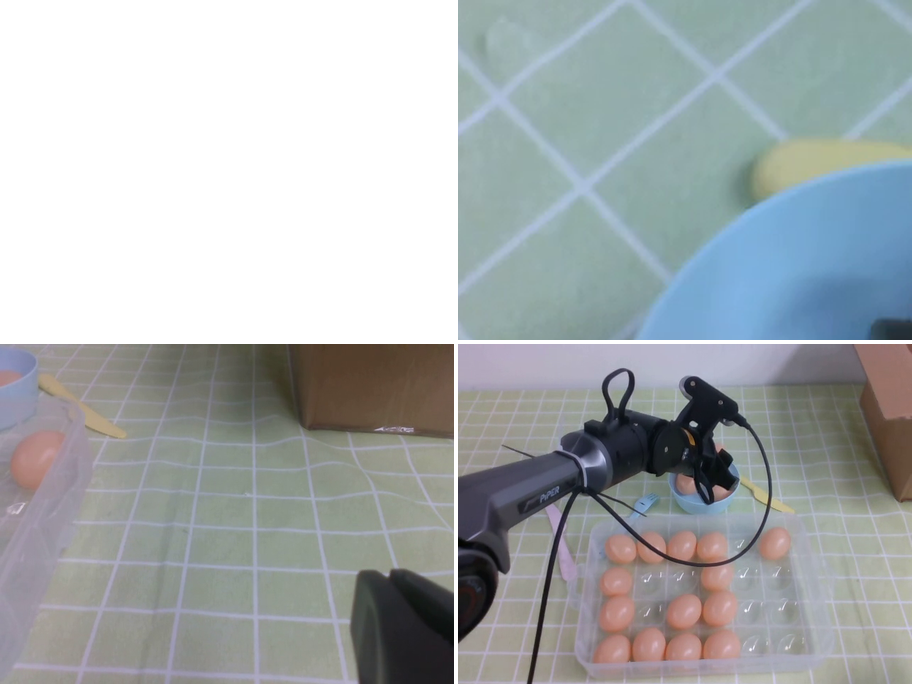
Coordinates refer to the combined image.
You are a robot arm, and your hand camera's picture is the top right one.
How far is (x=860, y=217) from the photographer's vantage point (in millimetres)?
219

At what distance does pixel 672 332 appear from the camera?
0.694 ft

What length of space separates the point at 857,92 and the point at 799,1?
0.130 ft

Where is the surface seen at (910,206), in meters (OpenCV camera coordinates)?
(0.052, 0.008, 0.217)

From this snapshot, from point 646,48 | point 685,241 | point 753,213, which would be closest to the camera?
point 753,213

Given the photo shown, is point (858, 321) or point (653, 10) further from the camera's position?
point (653, 10)

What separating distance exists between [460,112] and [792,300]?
0.137 metres

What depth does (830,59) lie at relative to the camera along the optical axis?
0.288 metres

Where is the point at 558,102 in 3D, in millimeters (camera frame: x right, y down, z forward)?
(-39, -21, 304)

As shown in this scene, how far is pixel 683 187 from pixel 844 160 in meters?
0.048

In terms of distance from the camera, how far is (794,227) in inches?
8.60

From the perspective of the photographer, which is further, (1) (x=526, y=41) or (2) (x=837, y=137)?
(1) (x=526, y=41)

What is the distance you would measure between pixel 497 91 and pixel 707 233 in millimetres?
88

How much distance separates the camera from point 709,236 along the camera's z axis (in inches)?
10.61

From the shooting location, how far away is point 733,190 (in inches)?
10.81

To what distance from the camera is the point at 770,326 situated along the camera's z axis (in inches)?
8.97

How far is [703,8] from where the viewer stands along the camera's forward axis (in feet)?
1.012

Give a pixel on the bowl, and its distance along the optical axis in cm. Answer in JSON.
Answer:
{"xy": [761, 294], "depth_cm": 22.4}
